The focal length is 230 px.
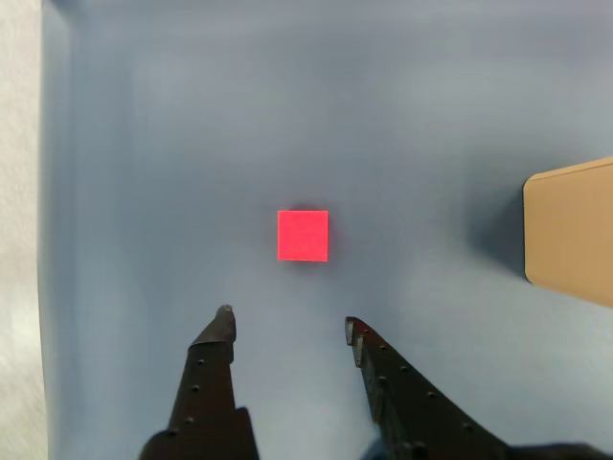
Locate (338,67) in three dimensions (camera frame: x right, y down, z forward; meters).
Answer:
(0.029, -0.119, 0.172)

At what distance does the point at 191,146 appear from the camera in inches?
7.18

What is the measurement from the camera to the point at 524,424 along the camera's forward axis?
0.167 m

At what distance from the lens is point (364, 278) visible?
174 mm

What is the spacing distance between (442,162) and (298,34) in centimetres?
14.2

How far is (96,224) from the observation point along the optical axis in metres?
0.190

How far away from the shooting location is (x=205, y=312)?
18.4 cm

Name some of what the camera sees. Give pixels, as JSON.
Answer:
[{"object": "box", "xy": [575, 231]}, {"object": "red cube", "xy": [304, 237]}]

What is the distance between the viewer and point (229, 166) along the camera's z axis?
181 millimetres

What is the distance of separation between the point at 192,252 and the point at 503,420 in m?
0.262

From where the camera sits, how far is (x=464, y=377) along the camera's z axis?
0.170 meters

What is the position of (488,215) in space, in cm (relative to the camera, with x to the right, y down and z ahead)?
(13.4, -1.0, 16.7)

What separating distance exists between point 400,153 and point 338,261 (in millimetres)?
90

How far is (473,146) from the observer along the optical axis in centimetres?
16.7

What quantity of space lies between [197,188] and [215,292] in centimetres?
8.2
